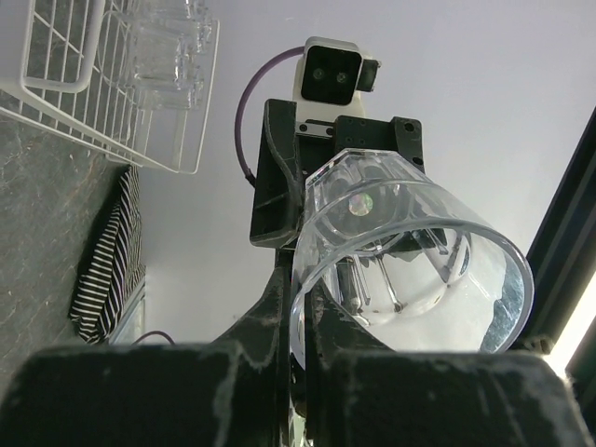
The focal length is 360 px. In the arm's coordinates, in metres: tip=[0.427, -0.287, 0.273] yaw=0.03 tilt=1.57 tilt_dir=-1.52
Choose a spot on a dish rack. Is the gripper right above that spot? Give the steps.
Dish rack: at (57, 88)
Spot straight below the gripper: (298, 269)
Error right in the picture ≈ 0.007 m (measured in the arm's xy plane; from this camera angle, the point appears left of the landing spot)
Error up in the picture ≈ -0.097 m (measured in the arm's xy plane; from this camera angle, the point appears above the landing spot)
Picture right, in the arm's axes = (cos(yaw), sin(yaw)) = (cos(0.03), sin(0.03)) = (1.000, 0.030)
Picture up, in the arm's axes = (-sin(yaw), cos(yaw)) = (-0.030, 1.000)
Move = error right × picture right + error up × picture up = 0.007 × (1.000, 0.030) + (-0.097) × (-0.030, 1.000) = (0.010, -0.097) m
Target = tip + move = (0.427, -0.287) + (0.010, -0.097) = (0.437, -0.384) m
Distance to move = √(0.010² + (-0.097)²) = 0.098 m
Lined up (within 0.02 m)? 0.098 ≥ 0.02, so no
